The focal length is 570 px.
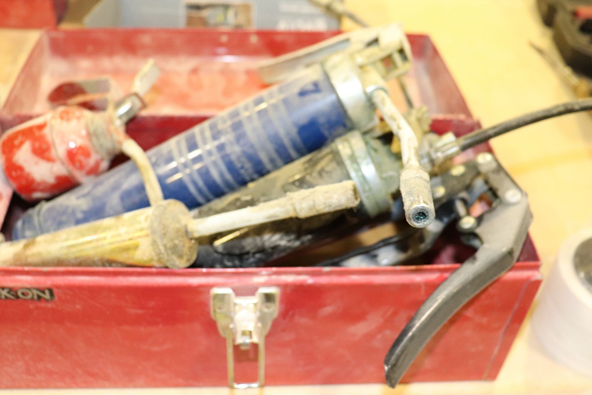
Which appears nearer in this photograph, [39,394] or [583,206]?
[39,394]

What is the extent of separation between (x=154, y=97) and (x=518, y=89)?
0.58m

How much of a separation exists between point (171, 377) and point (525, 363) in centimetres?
36

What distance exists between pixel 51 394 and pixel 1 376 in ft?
0.16

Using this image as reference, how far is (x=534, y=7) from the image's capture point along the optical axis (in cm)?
111

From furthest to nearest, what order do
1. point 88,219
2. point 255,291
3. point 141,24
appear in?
point 141,24 > point 88,219 > point 255,291

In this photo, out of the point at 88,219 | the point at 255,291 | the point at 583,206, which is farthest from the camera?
the point at 583,206

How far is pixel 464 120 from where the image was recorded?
2.07 feet

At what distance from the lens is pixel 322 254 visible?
616 mm

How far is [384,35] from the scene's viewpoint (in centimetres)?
58

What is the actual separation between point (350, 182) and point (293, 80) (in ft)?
0.60

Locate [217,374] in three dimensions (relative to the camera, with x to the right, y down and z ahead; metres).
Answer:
(-0.08, 0.17, 0.55)

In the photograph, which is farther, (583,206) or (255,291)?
(583,206)

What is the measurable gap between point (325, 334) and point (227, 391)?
125 mm

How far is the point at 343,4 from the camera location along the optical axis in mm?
931

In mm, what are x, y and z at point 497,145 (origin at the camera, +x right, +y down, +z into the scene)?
(292, -75, 832)

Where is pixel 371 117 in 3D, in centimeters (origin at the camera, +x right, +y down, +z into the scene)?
(7, -8, 54)

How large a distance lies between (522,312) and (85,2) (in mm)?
886

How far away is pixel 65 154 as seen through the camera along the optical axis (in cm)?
58

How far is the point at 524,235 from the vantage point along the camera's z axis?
0.49 metres

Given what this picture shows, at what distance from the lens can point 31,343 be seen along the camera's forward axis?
50 cm

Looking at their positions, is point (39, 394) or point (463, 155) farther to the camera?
point (463, 155)

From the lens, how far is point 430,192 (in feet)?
1.24
